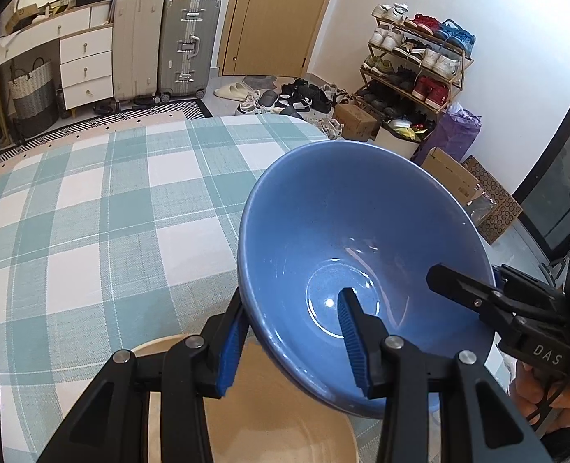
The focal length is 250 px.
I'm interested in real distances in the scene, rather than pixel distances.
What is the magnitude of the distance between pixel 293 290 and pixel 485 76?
5.739ft

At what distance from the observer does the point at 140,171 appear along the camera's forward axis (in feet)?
1.017

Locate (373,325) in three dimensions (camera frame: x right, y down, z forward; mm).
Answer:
(33, 35, 85)

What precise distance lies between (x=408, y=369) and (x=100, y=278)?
26.7cm

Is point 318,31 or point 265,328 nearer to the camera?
point 265,328

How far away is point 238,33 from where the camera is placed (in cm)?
161.0

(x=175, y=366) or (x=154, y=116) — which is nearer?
(x=175, y=366)

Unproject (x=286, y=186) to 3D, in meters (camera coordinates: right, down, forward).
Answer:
(0.001, -0.026, 0.146)

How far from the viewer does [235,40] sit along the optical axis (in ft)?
5.419

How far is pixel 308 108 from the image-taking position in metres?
1.628

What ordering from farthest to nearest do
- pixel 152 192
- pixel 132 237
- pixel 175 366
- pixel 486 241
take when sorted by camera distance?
pixel 486 241, pixel 152 192, pixel 132 237, pixel 175 366

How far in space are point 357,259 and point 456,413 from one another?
5.73 inches

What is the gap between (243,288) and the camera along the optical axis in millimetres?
92

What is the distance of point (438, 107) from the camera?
1.146 meters

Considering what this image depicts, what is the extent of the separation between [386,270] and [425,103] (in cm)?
148.1

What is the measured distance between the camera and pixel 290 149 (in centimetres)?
42.2

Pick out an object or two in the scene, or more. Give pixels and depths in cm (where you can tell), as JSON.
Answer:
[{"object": "checked tablecloth", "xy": [95, 226], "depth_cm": 23.7}, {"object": "beige plate", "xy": [285, 443]}]

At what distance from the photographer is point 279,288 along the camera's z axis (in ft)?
0.474
